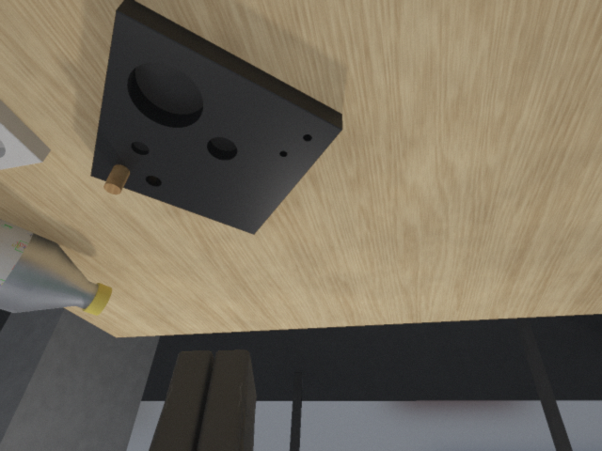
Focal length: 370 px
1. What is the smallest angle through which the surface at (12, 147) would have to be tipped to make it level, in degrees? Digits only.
0
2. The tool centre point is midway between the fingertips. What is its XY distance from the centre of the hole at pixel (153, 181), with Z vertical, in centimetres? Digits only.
11
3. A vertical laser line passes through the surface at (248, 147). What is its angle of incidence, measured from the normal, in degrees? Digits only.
0
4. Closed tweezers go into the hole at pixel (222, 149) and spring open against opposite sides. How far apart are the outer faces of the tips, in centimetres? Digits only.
2
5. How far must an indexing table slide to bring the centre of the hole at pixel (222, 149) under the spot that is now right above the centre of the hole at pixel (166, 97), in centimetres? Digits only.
4
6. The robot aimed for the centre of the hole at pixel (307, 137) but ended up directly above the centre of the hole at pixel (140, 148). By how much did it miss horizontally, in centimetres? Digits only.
11
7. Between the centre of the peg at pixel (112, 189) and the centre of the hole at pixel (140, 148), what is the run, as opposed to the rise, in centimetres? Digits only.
3
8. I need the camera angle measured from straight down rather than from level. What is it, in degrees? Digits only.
53
